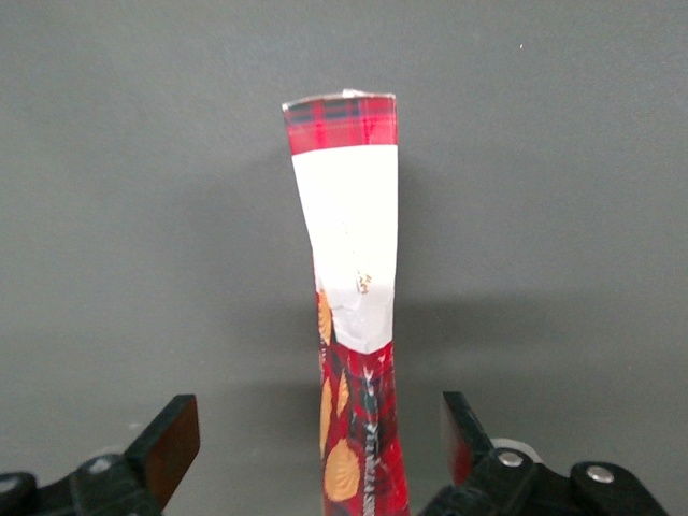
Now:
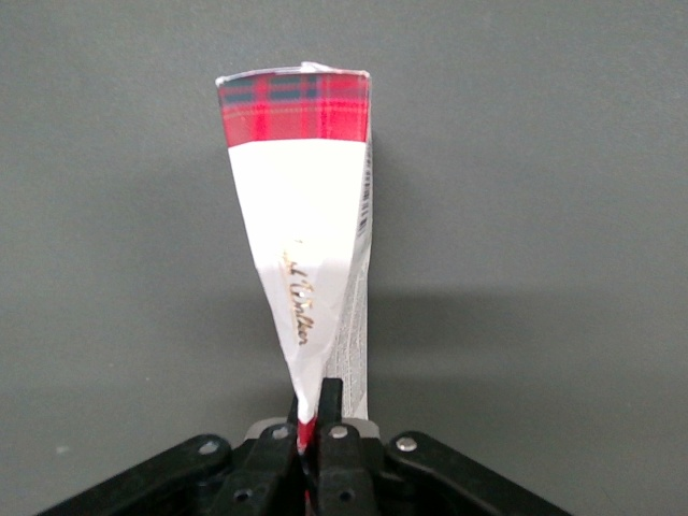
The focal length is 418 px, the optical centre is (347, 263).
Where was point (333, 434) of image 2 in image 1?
on the gripper
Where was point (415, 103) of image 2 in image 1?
[418, 111]
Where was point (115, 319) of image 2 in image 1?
[173, 312]
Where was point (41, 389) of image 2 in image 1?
[115, 375]
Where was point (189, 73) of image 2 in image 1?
[225, 101]
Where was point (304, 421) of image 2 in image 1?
moved
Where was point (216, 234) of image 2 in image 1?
[254, 235]
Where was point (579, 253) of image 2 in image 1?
[573, 232]
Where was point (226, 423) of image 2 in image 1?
[270, 398]
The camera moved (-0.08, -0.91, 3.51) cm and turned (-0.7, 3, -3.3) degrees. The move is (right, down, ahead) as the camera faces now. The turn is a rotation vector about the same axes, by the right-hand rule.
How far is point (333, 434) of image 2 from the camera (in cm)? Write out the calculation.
Same point in image 1: it moves with the camera, so can't triangulate
Depth by eye ≈ 11.5 cm
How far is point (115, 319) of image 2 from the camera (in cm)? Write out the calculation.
Same point in image 1: (173, 312)
Lens distortion: small
Without the rotation = (173, 312) rotated by (0.7, -3, 3.3) degrees = (144, 297)
Disparity in x = 144 - 115 = 29 px
Pixels from centre = 144 - 347 = -203 px
Depth = (focal length * move right - pixels from centre * move ahead) / disparity = (418 * (-0.08) - (-203) * 3.51) / 29 = (-33.44 - (-712.53)) / 29 = 679.09 / 29 = 23.4 cm
